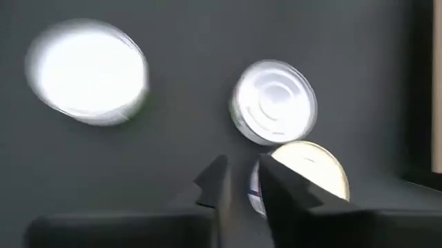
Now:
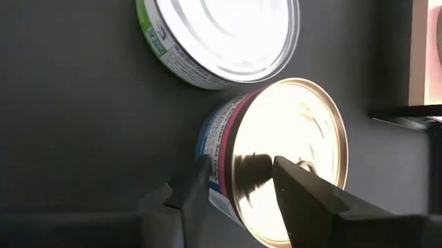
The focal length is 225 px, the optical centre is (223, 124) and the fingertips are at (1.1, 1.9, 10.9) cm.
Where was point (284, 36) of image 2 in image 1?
[307, 121]
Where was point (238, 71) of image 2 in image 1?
[276, 137]
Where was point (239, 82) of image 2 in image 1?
[275, 142]
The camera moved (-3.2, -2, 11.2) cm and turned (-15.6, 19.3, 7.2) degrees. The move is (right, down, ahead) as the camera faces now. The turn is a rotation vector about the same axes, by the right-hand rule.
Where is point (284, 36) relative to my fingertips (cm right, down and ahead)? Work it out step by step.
Match in image 1: (307, 121)
Lens distortion: small
With the camera's turn undone = (307, 121) rotated by (15.6, -19.3, -7.2) degrees = (224, 54)
Parallax in x = 224 − 284 = -60 px
Pixels from centre = 224 − 223 = 1 px
Depth = (focal length × move right − pixels from centre × move ahead) ÷ parallax = (225 × (-3.2) − 1 × 11.2) ÷ (-60) = (-720 − 11.2) ÷ (-60) = -731.2 ÷ (-60) = 12.2 cm
Right of the camera = (x − centre x) × depth ÷ focal length = (284 − 223) × 12.2 ÷ 225 = 3.3 cm
Down from the camera = (y − centre y) × depth ÷ focal length = (36 − 124) × 12.2 ÷ 225 = -4.8 cm
From the fingertips = (right, down, depth) − fingertips = (3.3, -4.8, 12.2) − (1.1, 1.9, 10.9) = (2.2, -6.7, 1.3) cm
Between the fingers? no
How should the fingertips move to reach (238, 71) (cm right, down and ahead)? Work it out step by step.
Match in image 1: (276, 137)
Lens distortion: small
With the camera's turn undone = (276, 137) rotated by (15.6, -19.3, -7.2) degrees = (197, 73)
Parallax in x = 197 − 238 = -41 px
Pixels from centre = 197 − 223 = -26 px
Depth = (focal length × move right − pixels from centre × move ahead) ÷ parallax = (225 × (-3.2) − (-26) × 11.2) ÷ (-41) = (-720 − (-291.2)) ÷ (-41) = -428.8 ÷ (-41) = 10.5 cm
Right of the camera = (x − centre x) × depth ÷ focal length = (238 − 223) × 10.5 ÷ 225 = 0.7 cm
Down from the camera = (y − centre y) × depth ÷ focal length = (71 − 124) × 10.5 ÷ 225 = -2.5 cm
From the fingertips = (right, down, depth) − fingertips = (0.7, -2.5, 10.5) − (1.1, 1.9, 10.9) = (-0.4, -4.4, -0.4) cm
Between the fingers? no
